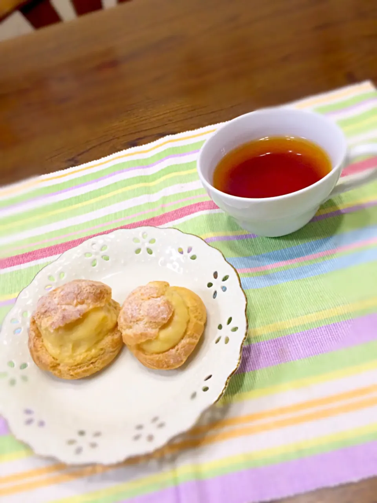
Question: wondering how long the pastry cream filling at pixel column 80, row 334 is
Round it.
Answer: 5 centimeters

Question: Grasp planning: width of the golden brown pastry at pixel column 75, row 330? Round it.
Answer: 7 centimeters

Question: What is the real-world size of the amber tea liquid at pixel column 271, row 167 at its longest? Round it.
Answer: 9 centimeters

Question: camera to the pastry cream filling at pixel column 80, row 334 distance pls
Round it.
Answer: 40 centimeters

